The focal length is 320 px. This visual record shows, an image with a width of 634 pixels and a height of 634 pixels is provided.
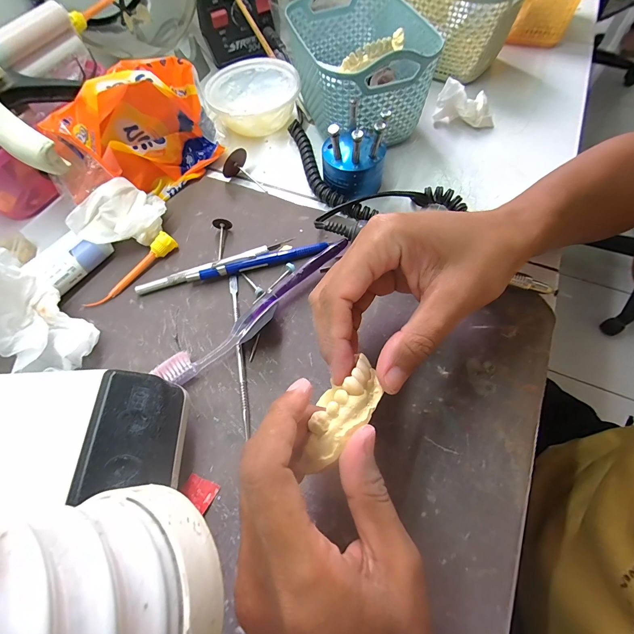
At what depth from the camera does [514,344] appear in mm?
233

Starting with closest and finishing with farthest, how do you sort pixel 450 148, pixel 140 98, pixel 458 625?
pixel 458 625, pixel 140 98, pixel 450 148

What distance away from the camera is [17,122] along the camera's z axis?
0.256m

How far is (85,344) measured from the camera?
23.0 cm

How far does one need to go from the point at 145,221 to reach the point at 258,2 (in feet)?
1.104

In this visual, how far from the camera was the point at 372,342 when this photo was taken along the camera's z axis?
0.239 metres

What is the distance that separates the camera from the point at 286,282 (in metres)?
0.248

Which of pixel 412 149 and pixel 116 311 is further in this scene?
pixel 412 149

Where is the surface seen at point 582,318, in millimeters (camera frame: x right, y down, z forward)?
(1010, 7, 1208)

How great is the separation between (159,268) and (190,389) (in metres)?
0.119

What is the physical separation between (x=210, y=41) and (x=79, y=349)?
41.6cm

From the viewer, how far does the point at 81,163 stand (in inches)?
10.88

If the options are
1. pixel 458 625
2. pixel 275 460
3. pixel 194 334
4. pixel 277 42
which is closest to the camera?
pixel 275 460

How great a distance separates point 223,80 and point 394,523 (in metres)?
0.440

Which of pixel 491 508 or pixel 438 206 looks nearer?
pixel 491 508

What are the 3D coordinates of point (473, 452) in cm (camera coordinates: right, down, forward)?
(9.9, 8.6, 20.1)

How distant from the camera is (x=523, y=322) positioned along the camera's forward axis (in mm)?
241

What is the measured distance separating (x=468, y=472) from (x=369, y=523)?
0.312ft

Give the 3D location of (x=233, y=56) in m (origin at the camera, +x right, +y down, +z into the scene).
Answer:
(-0.112, -0.350, 0.426)

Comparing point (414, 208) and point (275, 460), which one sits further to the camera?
point (414, 208)

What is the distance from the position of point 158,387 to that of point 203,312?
91 millimetres

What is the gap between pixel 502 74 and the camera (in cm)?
40.4

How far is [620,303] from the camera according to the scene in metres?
1.147
